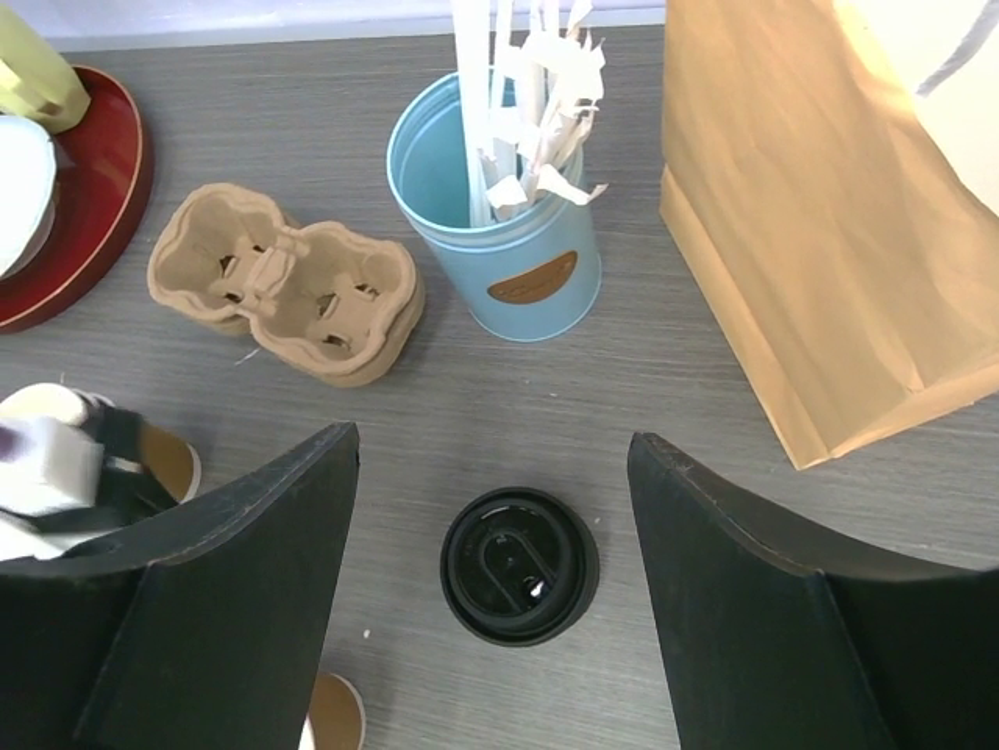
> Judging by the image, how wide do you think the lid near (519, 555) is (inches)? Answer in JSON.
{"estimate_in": 3.4}
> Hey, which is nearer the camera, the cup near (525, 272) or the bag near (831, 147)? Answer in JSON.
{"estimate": "bag"}
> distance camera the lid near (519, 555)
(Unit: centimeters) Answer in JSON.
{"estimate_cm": 34.1}
